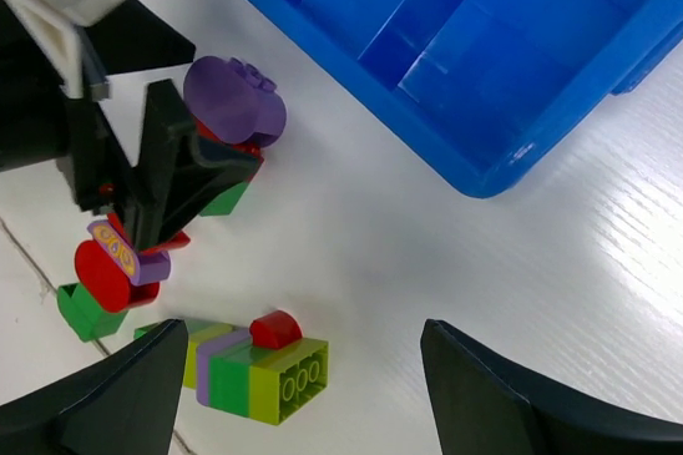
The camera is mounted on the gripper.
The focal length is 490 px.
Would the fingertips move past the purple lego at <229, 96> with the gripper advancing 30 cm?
yes
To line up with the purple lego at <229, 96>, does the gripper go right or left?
left
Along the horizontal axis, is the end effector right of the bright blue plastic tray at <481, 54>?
no
